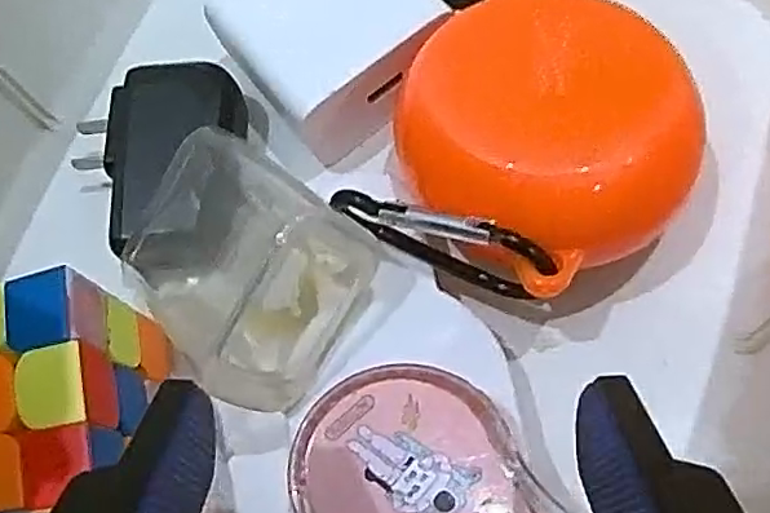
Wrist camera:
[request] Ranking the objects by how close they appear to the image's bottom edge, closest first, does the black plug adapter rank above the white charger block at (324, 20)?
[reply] yes
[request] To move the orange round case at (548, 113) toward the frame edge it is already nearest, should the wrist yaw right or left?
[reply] left
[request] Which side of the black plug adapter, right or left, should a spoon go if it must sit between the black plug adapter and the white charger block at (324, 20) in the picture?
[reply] right
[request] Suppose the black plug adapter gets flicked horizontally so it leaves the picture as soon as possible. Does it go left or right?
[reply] left
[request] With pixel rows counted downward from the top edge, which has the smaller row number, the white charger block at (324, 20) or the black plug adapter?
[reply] the white charger block
